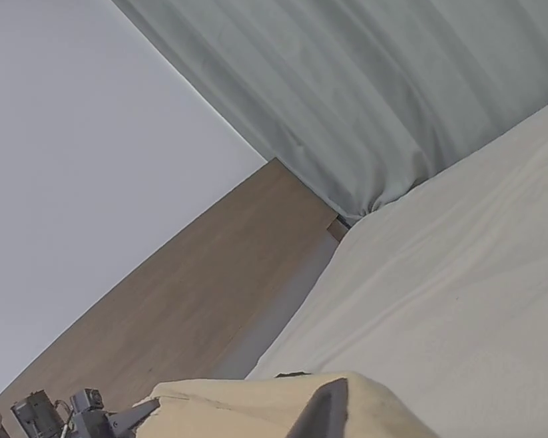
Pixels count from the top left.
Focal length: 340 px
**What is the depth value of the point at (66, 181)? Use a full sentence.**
In this image, the depth of the point at (66, 181) is roughly 1214 millimetres.

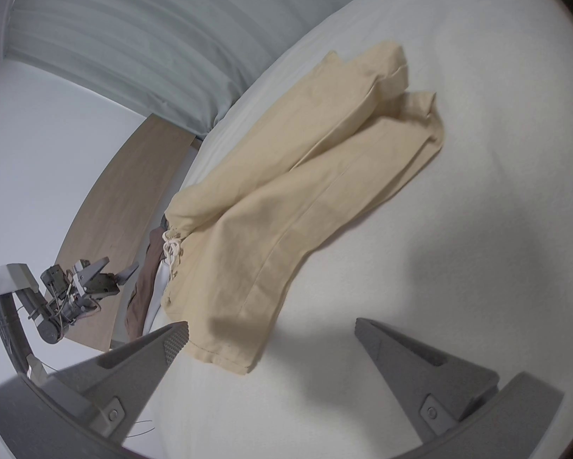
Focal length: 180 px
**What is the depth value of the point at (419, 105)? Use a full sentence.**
In this image, the depth of the point at (419, 105) is roughly 88 millimetres.

